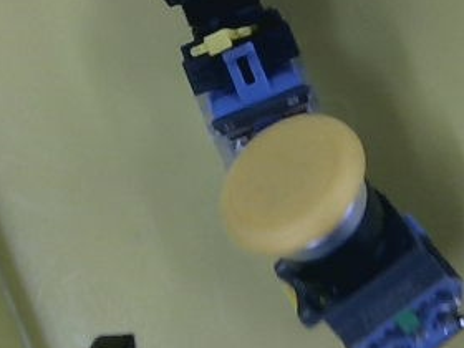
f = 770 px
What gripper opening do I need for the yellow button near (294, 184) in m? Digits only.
0.037

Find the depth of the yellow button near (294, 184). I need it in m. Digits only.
0.180

